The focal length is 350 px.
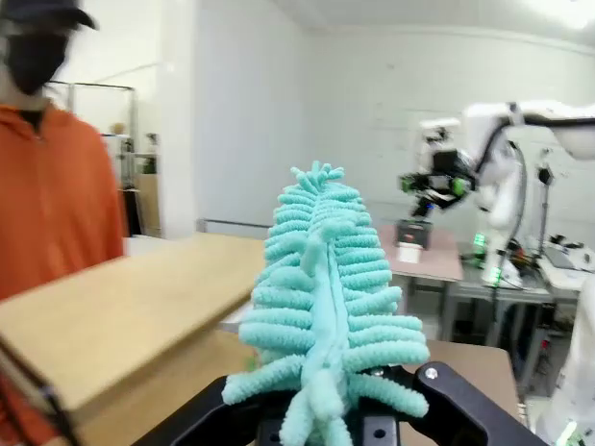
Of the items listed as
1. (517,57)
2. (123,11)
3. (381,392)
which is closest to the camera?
(381,392)

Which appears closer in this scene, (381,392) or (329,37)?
(381,392)

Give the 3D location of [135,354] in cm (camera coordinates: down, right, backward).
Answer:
(8.9, -11.3, -20.9)

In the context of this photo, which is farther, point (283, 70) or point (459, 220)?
point (459, 220)

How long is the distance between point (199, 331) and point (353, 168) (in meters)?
3.151

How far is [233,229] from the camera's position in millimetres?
2298

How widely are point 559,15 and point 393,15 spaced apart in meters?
1.546

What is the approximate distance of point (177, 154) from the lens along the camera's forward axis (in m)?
1.878

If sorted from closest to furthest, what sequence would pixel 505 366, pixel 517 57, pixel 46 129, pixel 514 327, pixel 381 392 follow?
pixel 381 392 < pixel 46 129 < pixel 505 366 < pixel 514 327 < pixel 517 57

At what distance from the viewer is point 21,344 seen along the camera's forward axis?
19.0cm

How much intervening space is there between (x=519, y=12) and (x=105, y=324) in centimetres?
335.7

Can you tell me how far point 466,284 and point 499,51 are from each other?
2.450 m

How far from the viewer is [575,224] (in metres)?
2.551

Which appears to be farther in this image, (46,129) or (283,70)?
(283,70)

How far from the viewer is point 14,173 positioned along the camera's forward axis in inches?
17.05

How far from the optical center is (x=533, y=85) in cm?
256.0

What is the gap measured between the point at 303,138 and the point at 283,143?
452mm

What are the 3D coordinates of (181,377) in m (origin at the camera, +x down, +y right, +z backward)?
(0.219, -0.169, -0.445)

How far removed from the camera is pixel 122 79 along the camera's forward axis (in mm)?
3687

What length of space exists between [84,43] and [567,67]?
5783 millimetres

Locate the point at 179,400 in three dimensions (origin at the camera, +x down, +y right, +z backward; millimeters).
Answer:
(230, -157, -395)

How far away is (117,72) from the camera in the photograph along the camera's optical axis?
12.079 feet

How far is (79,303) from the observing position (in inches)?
10.58
